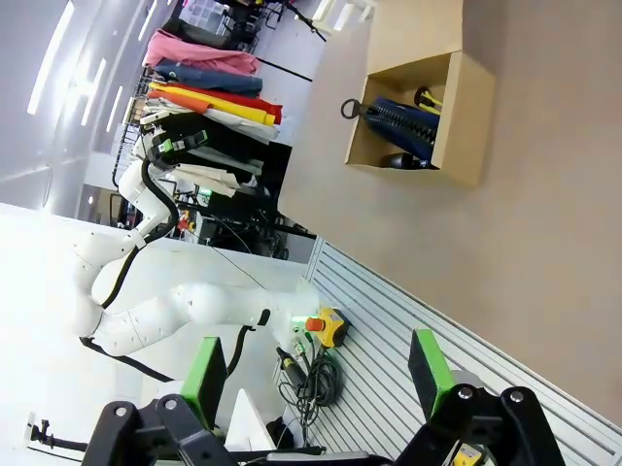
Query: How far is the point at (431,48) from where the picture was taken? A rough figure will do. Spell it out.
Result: Forty-seven centimetres.
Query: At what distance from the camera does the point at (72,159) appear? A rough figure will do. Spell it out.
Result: Four hundred fifteen centimetres.
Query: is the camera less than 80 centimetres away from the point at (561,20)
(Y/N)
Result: Y.
